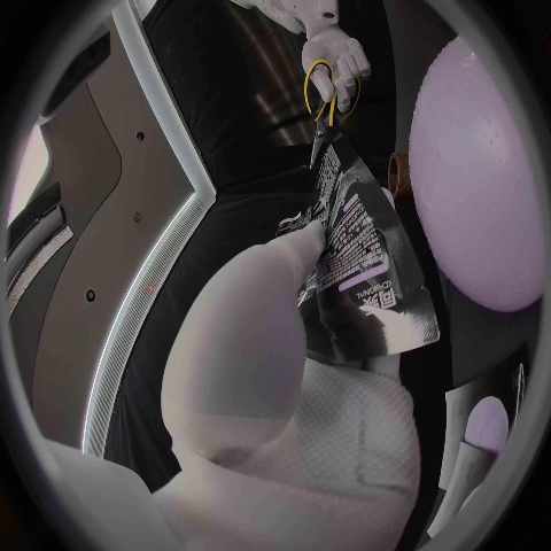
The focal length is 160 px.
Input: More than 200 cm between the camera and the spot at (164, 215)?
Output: no
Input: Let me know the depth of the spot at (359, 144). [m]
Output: The camera is 0.853 m from the spot at (359, 144).
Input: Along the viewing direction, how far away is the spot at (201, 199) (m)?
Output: Its depth is about 1.421 m.
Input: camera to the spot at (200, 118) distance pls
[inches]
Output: 40.1 in or so.
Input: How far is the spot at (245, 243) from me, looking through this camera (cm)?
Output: Maybe 101.5 cm.
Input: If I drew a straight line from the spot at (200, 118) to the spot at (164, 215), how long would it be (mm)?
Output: My estimate is 771 mm.
